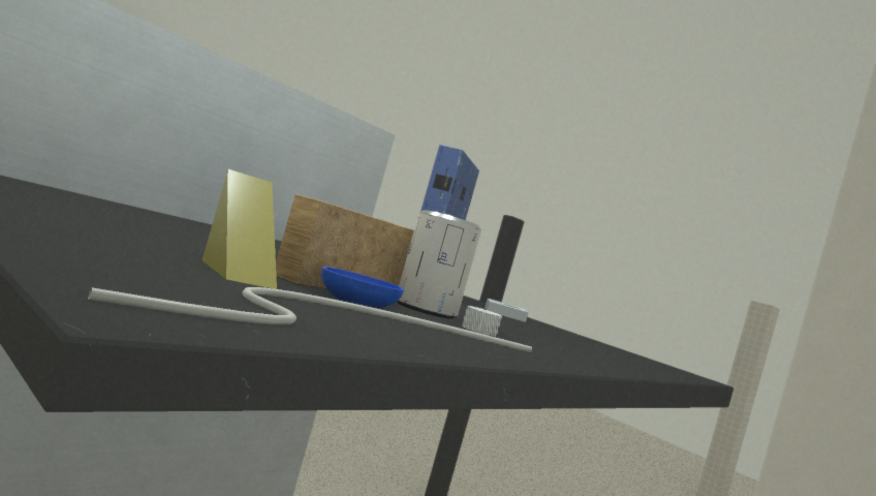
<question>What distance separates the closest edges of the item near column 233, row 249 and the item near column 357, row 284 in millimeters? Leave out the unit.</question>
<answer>46</answer>
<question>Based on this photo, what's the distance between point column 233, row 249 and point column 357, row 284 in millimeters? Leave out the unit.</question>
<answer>110</answer>
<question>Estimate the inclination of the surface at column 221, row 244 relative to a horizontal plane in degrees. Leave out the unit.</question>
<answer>90</answer>
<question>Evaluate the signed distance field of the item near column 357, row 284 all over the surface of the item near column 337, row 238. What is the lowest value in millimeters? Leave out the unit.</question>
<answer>17</answer>
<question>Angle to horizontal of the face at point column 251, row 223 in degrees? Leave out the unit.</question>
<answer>44</answer>
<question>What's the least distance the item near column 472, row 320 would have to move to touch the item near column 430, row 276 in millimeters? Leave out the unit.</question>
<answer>24</answer>
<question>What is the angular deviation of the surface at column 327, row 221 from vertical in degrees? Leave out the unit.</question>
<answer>0</answer>
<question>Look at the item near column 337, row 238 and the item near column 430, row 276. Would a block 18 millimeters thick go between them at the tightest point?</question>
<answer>no</answer>
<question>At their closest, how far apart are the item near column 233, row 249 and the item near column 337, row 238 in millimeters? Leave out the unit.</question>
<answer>28</answer>
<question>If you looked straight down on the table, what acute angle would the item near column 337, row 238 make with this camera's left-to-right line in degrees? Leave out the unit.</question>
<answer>54</answer>
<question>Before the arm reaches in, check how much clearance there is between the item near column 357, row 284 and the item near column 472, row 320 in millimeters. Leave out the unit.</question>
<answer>80</answer>
